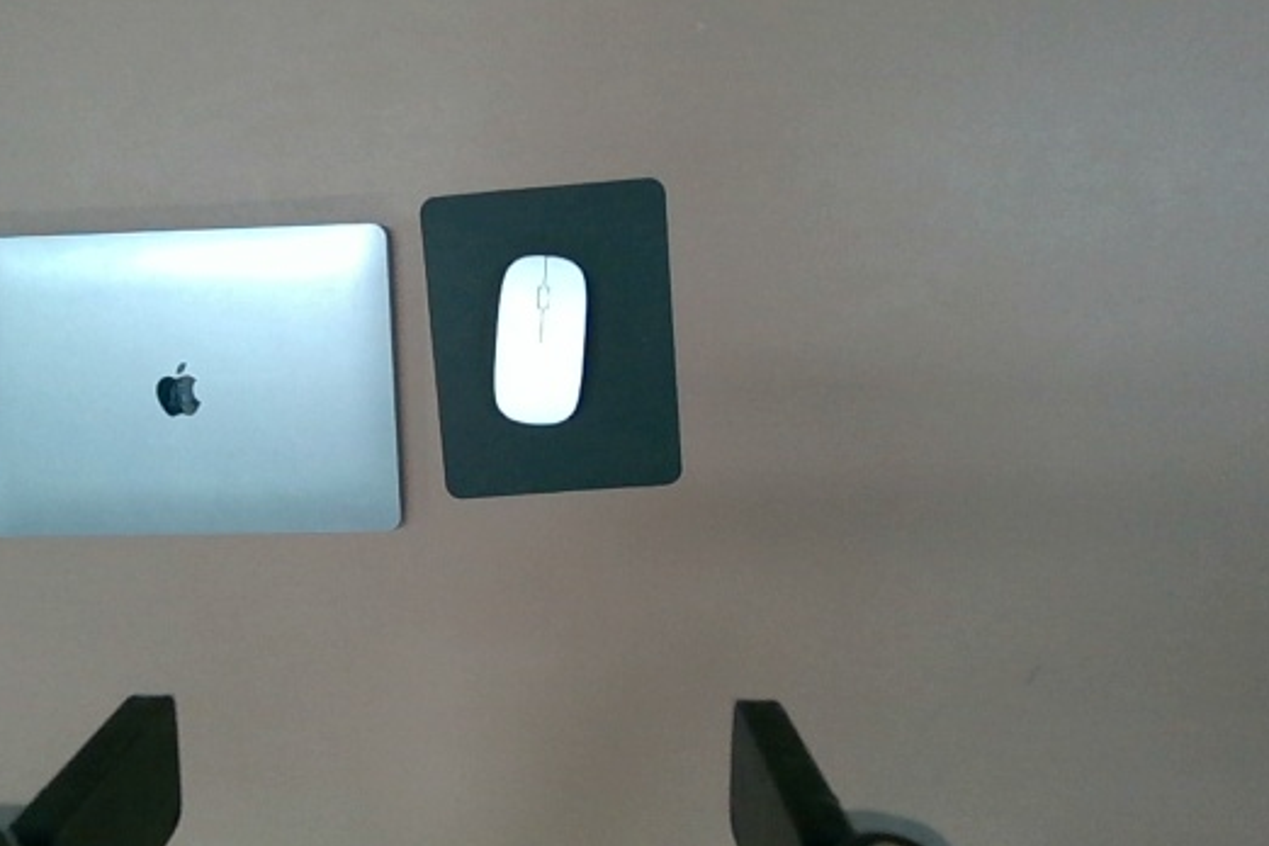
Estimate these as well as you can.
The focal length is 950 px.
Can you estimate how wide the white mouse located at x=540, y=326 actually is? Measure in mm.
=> It's about 58 mm across.
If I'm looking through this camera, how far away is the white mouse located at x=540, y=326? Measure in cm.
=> Depth: 63.0 cm.
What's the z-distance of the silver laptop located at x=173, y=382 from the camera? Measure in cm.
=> Close to 64.9 cm.
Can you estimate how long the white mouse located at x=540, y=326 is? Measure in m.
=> Roughly 0.112 m.
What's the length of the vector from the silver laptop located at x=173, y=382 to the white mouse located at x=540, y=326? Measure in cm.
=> Approximately 25.6 cm.
